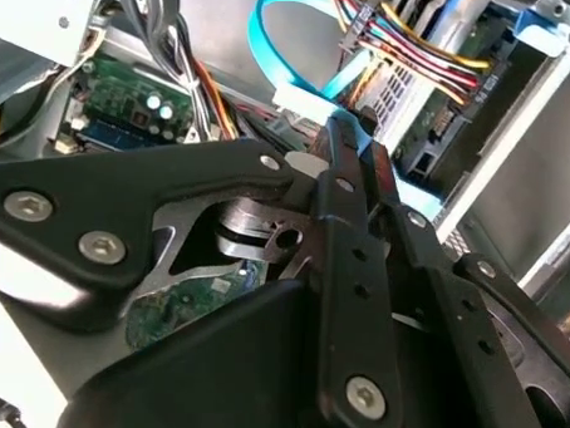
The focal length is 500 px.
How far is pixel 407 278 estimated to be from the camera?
0.10 metres

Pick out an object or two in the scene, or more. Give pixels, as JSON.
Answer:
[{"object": "blue cable", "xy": [259, 33]}]

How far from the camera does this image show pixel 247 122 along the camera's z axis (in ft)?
0.91

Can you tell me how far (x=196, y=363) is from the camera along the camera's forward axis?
6.7cm

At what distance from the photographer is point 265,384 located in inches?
2.70

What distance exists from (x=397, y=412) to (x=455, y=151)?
145 mm

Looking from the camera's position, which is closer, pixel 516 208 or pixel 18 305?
pixel 18 305

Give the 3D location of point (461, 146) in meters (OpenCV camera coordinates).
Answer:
(0.069, -0.027, 0.190)

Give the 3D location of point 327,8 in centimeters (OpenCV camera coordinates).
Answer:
(1.6, -7.8, 18.4)

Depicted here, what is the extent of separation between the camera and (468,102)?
172 millimetres

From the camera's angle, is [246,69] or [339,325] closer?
[339,325]

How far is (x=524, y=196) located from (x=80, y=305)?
249 mm

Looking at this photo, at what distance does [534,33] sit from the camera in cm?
15.8

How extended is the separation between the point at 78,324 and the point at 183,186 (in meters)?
0.03

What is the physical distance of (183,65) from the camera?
0.25 meters

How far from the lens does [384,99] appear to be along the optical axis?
223 mm

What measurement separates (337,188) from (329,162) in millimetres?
18

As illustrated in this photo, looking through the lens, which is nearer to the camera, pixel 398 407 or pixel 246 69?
pixel 398 407
